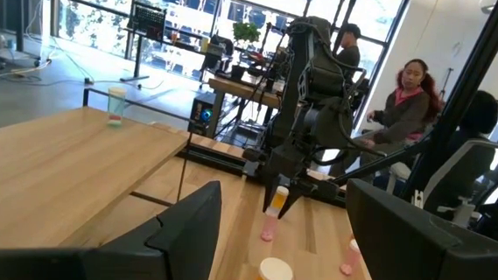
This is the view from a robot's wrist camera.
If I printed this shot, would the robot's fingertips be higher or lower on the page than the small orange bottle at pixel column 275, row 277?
higher

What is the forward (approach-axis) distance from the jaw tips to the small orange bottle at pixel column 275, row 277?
19.0 cm

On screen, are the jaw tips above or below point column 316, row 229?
above

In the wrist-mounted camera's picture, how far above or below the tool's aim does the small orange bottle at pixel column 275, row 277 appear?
down: 23.5 cm

